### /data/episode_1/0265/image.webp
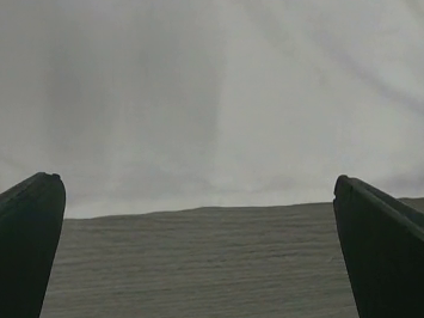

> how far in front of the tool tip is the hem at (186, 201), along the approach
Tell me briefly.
Roughly 4.5 centimetres.
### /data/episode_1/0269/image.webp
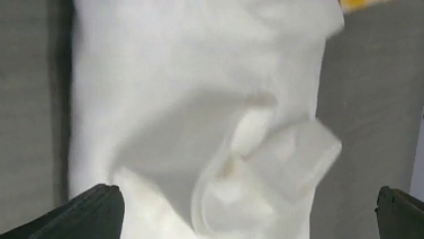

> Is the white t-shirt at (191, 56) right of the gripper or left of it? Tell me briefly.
Left for the white t-shirt at (191, 56).
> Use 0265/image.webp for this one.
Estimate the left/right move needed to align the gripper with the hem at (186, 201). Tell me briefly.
Should be 0.8 centimetres left.
